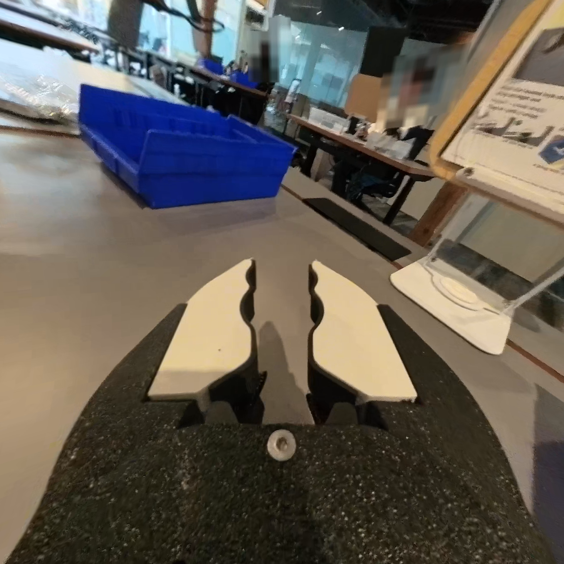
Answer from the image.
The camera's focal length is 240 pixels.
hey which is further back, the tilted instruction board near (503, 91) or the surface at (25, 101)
the surface at (25, 101)
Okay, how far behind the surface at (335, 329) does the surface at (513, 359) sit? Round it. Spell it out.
nine inches
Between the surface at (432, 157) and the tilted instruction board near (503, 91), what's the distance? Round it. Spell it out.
four inches
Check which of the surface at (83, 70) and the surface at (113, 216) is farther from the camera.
the surface at (83, 70)
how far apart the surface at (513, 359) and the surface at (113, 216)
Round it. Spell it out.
twenty-two inches
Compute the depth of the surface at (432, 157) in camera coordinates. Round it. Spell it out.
fourteen inches
